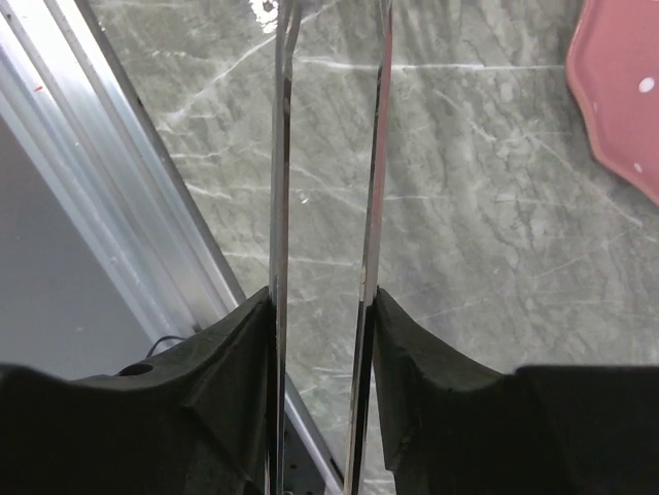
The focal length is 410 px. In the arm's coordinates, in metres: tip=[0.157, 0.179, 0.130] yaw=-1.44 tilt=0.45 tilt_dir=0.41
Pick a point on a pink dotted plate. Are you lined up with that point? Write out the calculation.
Pink dotted plate: pixel (614, 48)
Spot straight below the gripper: (356, 192)
Offset right in the picture ~ 0.128 m
Offset up in the picture ~ 0.082 m
Picture right, in the arm's axes = (cos(yaw), sin(yaw)) = (cos(-1.44), sin(-1.44)) = (0.130, -0.991)
Picture up, in the arm's axes = (-sin(yaw), cos(yaw)) = (0.991, 0.130)
Move = offset right * picture right + offset up * picture up = 0.128 * (0.130, -0.991) + 0.082 * (0.991, 0.130) = (0.098, -0.116) m
New position = tip + move = (0.157, 0.179) + (0.098, -0.116) = (0.255, 0.063) m
Length of the move = sqrt(0.098**2 + (-0.116)**2) = 0.152 m
Lined up (within 0.02 m)? 0.152 >= 0.02, so no
